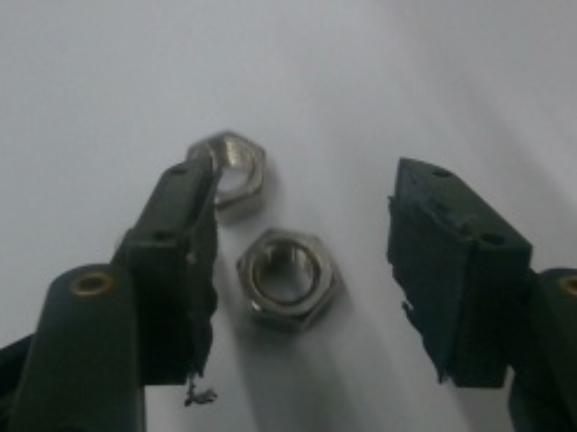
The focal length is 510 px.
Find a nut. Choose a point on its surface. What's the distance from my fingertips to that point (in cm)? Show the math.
Where the fingertips would meet: at (294, 201), depth ≈ 11.2 cm
Nut: at (283, 248), depth ≈ 12.8 cm
Forward = object depth - fingertip depth = 12.8 - 11.2 = 1.6 cm
Right of the fingertips ≈ -0.1 cm
Down from the fingertips ≈ 1.3 cm
Straight-line distance = √(forward² + right² + down²) = √(1.6² + (-0.1)² + 1.3²) = 2.1 cm
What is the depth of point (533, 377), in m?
0.07
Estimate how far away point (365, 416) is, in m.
0.11
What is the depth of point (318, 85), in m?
0.16
